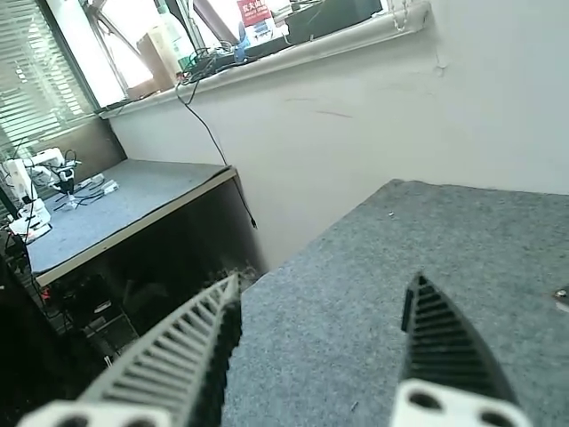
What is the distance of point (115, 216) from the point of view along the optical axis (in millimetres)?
1260

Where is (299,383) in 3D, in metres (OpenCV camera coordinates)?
(0.016, 0.164, 0.389)

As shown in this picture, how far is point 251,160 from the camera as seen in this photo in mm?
1179

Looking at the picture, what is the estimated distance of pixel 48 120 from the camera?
213.9cm

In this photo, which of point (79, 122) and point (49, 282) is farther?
point (79, 122)

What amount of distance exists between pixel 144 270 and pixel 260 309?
1.217 m

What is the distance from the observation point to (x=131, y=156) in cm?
206.0

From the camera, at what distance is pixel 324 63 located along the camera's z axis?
77.9cm

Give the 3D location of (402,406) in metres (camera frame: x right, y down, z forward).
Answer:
(0.022, 0.036, 0.075)

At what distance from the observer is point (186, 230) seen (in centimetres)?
167.2

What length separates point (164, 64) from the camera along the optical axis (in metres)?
1.475

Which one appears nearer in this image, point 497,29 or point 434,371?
point 434,371

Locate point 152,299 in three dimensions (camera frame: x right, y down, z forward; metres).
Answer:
(-0.493, 0.322, 1.528)

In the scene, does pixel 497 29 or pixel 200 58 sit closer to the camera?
pixel 497 29

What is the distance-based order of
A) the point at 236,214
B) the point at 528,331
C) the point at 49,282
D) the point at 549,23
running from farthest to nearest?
the point at 236,214 → the point at 49,282 → the point at 549,23 → the point at 528,331

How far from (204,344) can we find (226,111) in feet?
3.683

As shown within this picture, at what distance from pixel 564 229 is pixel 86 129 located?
7.512ft

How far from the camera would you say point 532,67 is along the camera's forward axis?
502mm

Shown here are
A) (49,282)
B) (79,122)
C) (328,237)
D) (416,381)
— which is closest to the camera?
(416,381)

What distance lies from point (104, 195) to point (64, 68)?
1061 millimetres

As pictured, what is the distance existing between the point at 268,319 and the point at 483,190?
372mm

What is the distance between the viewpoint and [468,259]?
474mm

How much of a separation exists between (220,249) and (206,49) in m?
0.797
